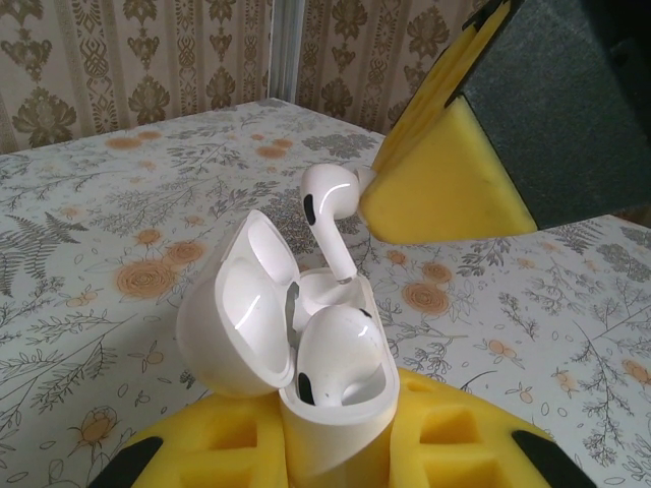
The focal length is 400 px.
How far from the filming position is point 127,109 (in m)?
0.537

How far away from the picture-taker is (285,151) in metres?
0.543

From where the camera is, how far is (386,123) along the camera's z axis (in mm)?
711

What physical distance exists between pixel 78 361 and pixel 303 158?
37.1 cm

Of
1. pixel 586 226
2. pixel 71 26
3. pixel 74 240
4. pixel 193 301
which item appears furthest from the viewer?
pixel 586 226

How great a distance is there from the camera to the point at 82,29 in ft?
1.483

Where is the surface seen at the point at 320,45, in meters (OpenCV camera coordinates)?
(-0.015, -0.362, 0.715)

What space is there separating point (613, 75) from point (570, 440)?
23.7 centimetres

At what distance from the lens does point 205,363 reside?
59mm

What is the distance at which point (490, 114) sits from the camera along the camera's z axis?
0.081 m

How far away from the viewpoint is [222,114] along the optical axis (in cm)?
63.2

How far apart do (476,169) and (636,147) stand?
0.110 feet

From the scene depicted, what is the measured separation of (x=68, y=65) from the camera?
45.4 cm

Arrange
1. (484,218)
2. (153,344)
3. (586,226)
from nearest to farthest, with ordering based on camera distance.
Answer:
(484,218), (153,344), (586,226)

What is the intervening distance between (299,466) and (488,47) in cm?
8.7

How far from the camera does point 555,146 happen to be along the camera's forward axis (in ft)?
0.269

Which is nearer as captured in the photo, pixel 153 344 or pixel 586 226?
pixel 153 344

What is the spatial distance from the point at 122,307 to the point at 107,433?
93 millimetres

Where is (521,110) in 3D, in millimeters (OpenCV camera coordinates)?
(39, -28, 81)

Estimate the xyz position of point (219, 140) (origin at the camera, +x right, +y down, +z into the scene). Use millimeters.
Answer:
(-150, -142, 539)

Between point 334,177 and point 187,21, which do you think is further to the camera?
point 187,21

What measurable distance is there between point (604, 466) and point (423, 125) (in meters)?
0.245

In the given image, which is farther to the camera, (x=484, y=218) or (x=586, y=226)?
(x=586, y=226)
